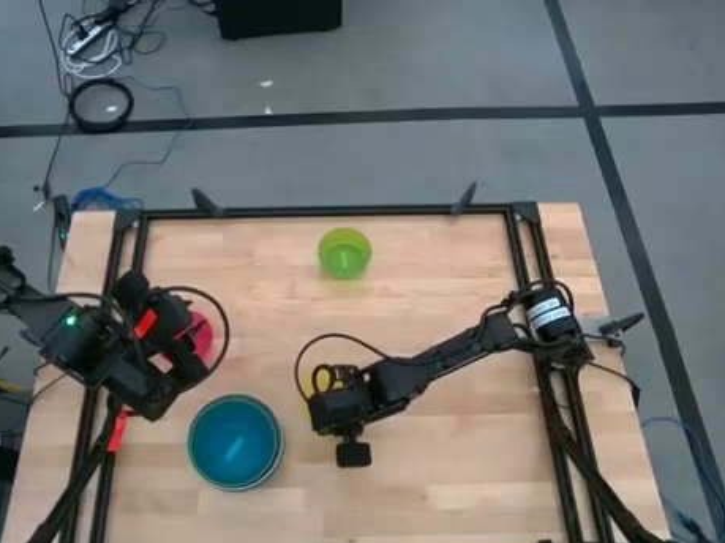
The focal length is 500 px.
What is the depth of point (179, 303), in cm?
67.8
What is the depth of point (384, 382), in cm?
76.1
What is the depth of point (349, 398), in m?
0.782
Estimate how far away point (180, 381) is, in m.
0.717
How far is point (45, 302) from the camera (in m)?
0.596
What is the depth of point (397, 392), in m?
0.748
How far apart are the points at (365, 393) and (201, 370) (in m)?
0.255
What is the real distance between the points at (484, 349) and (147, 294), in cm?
45.8
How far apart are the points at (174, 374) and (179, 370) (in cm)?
1.4
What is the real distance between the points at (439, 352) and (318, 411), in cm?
21.4
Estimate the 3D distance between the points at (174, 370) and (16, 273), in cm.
27.6
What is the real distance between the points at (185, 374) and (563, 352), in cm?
64.3
